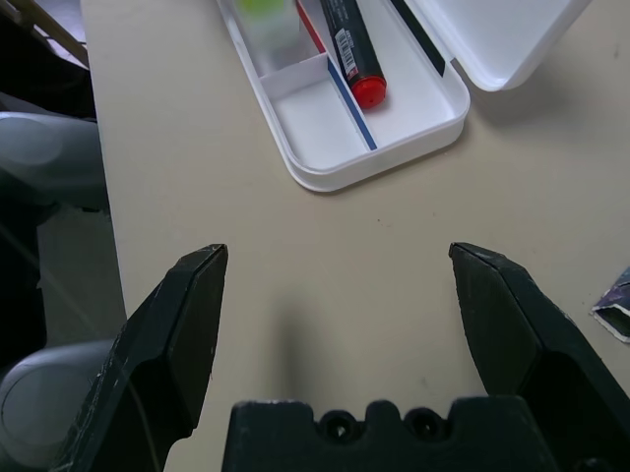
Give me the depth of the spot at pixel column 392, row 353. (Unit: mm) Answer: Around 150 mm
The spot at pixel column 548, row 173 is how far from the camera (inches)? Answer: Around 6.7 in
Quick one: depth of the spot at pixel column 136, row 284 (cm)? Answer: Around 16.9 cm
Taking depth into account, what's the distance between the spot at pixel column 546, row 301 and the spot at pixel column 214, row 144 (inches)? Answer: Around 6.2 in
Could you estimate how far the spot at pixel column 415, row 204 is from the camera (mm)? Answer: Around 172 mm
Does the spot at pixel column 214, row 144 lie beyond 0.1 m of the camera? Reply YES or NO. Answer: YES
